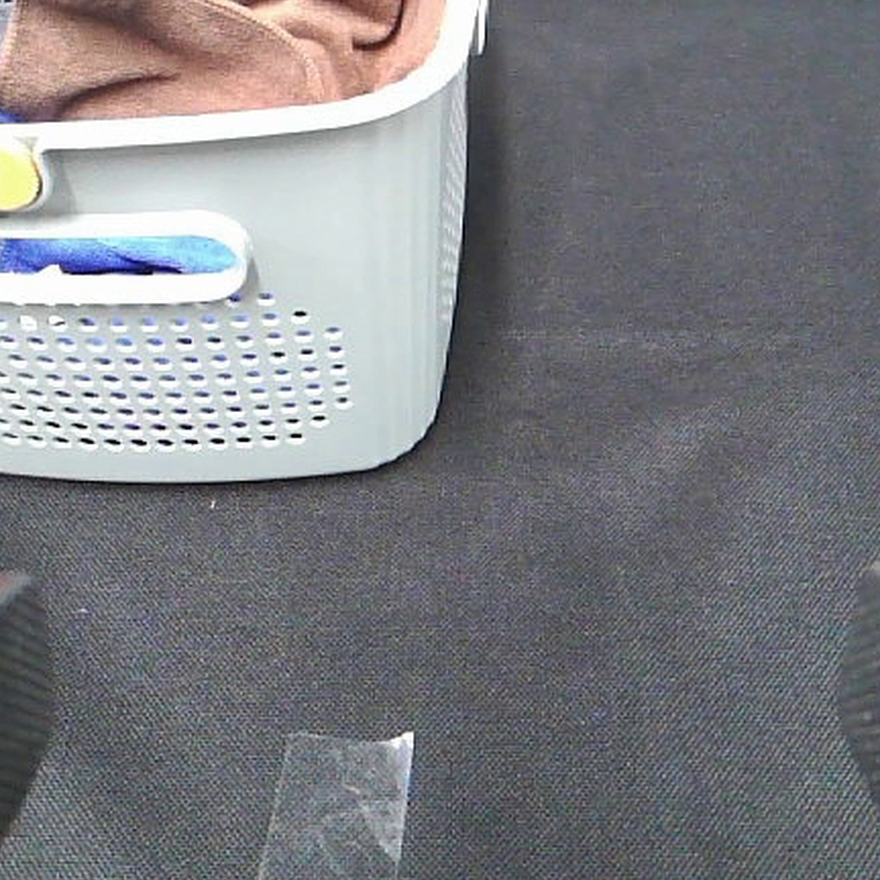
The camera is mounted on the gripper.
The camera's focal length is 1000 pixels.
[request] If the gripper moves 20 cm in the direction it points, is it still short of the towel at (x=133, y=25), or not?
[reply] Yes.
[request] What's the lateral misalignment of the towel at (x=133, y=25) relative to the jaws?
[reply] 13.5 cm to the left.
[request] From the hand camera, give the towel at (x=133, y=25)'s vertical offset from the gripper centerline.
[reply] 6.0 cm up.
